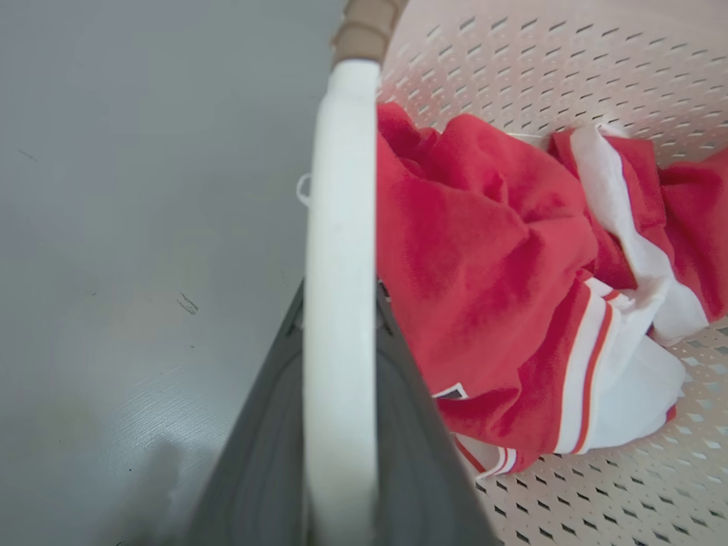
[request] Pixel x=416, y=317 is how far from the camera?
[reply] 0.106 metres
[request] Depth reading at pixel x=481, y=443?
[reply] 0.179 metres
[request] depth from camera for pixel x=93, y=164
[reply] 0.176 metres
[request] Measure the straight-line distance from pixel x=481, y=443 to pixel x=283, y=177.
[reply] 0.170 metres
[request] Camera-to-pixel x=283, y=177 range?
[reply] 0.211 metres
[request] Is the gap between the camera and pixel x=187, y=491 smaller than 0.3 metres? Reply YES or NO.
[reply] YES
